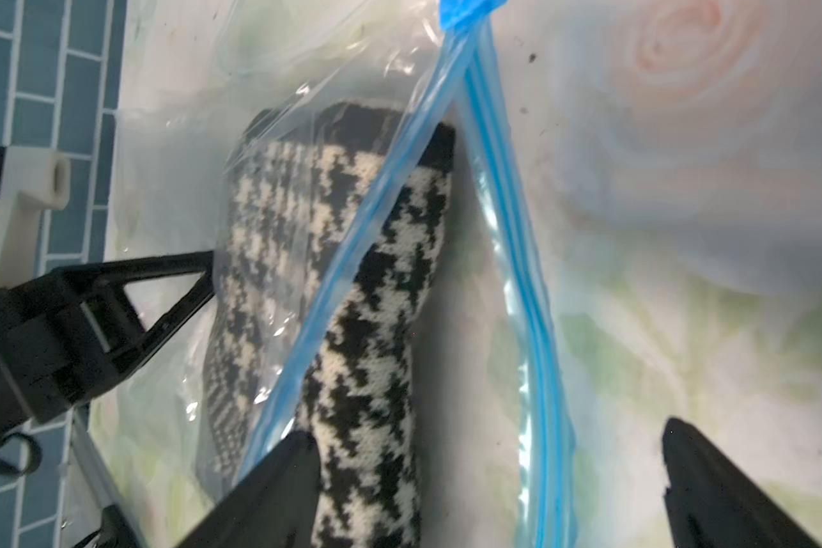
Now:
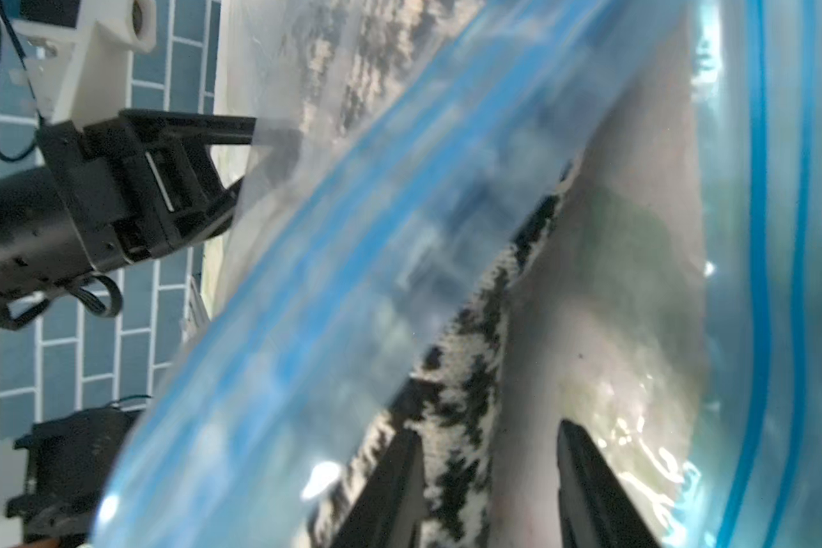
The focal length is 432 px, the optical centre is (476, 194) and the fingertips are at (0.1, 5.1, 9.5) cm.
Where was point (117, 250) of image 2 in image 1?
[57, 398]
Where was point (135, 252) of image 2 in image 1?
[72, 397]
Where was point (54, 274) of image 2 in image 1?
out of view
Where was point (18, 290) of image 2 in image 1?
out of view
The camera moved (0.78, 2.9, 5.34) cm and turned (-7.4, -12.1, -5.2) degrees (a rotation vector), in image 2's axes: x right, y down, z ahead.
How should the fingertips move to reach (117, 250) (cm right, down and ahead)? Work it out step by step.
In image 1: (57, 398)
Lens distortion: small
Without the rotation = (57, 398) rotated by (7.4, 12.1, 5.2) degrees = (207, 281)
Parallax in x = 207 − 117 = 90 px
Pixels from centre = 207 − 476 = -269 px
Depth = (focal length × move right − pixels from centre × move ahead) / parallax = (432 × 0.78 − (-269) × 5.34) / 90 = (336.96 − (-1436.46)) / 90 = 1773.42 / 90 = 19.7 cm
Right of the camera ≈ -16.4 cm
Down from the camera ≈ 2.4 cm
Offset = (right, down, depth) − fingertips = (-16.4, 2.4, 19.7) − (0.1, 5.1, 9.5) = (-16.5, -2.7, 10.2) cm
Between the fingers? no
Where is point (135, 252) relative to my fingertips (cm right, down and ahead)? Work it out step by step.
In image 1: (72, 397)
Lens distortion: small
Without the rotation = (72, 397) rotated by (7.4, 12.1, 5.2) degrees = (218, 282)
Parallax in x = 218 − 135 = 83 px
Pixels from centre = 218 − 476 = -258 px
Depth = (focal length × move right − pixels from centre × move ahead) / parallax = (432 × 0.78 − (-258) × 5.34) / 83 = (336.96 − (-1377.72)) / 83 = 1714.68 / 83 = 20.7 cm
Right of the camera ≈ -16.4 cm
Down from the camera ≈ 2.6 cm
Offset = (right, down, depth) − fingertips = (-16.4, 2.6, 20.7) − (0.1, 5.1, 9.5) = (-16.5, -2.5, 11.2) cm
Between the fingers? no
